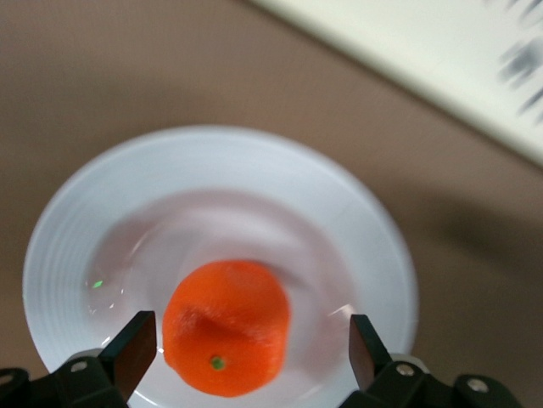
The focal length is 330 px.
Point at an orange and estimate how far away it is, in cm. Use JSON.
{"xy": [226, 327], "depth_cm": 15.7}
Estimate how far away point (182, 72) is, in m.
0.17
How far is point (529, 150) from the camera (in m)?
0.18
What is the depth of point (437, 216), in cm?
19.6
